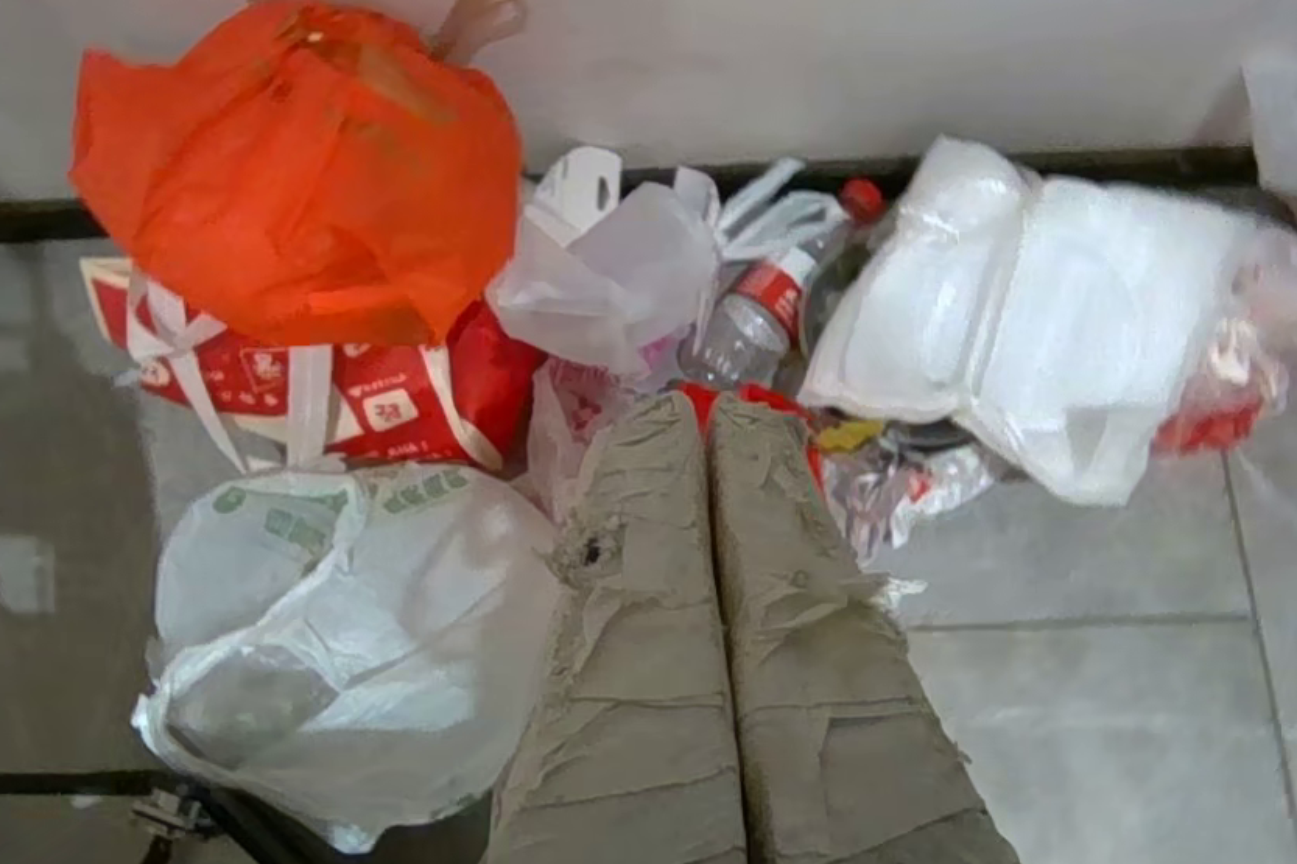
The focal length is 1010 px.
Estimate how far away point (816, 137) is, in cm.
77.3
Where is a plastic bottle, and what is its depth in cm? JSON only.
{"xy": [751, 332], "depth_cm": 74.8}
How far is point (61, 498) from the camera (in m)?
0.786
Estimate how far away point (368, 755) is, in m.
0.550
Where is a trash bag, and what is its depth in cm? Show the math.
Location: (293, 173)
Opposite edges: (73, 153), (520, 153)
Apparent span = 520 - 73 = 447 px
Physical span: about 23.6 cm
Distance from the camera = focal length * physical span / apparent span = 1010 * 23.6 / 447 = 53.3 cm
